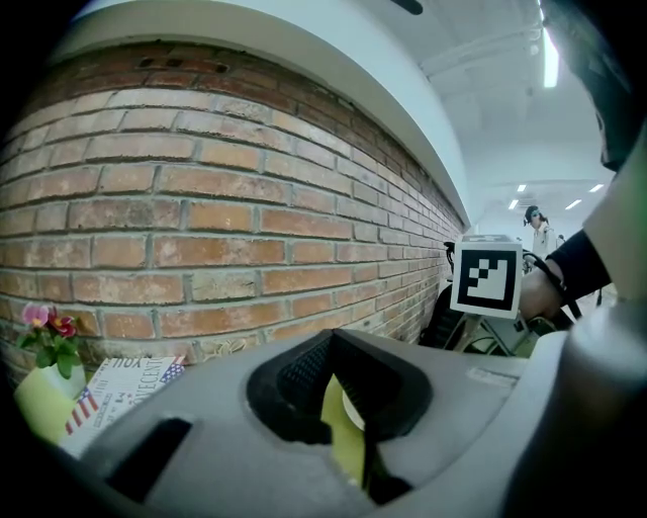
**Question:** Which object has the greater depth, the point at column 226, row 333 or the point at column 324, row 364? Format: JSON
**Answer:** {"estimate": "point at column 226, row 333"}

**Question:** Which object has the greater depth, the point at column 273, row 134 or the point at column 392, row 298? Format: JSON
**Answer:** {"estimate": "point at column 392, row 298"}

**Question:** Which object has the greater depth, the point at column 408, row 287 or the point at column 291, row 329? Format: JSON
**Answer:** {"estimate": "point at column 408, row 287"}

**Question:** Is the point at column 413, row 192 more than 100 centimetres from where the picture was taken? Format: JSON
**Answer:** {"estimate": false}

